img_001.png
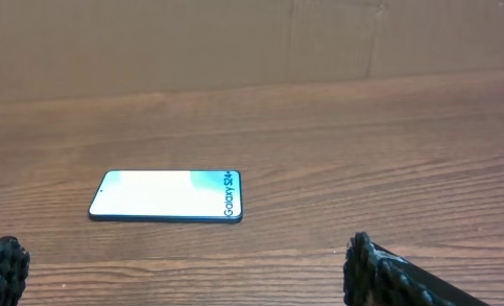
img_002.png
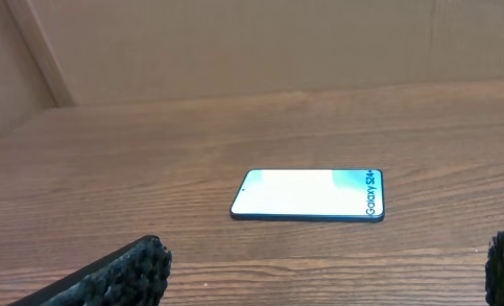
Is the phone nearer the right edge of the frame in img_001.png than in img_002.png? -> no
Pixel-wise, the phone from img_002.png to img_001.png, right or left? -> left
